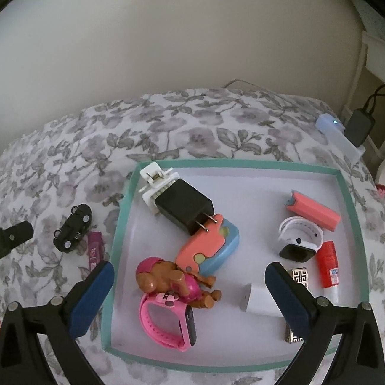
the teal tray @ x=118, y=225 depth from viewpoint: 190 mm
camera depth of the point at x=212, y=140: 289 mm
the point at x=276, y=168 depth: 225 mm
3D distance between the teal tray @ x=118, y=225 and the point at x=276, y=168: 210 mm
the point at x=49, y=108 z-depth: 456 mm
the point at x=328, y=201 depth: 208 mm
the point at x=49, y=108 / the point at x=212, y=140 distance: 615 mm
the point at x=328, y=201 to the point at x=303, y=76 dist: 374 mm
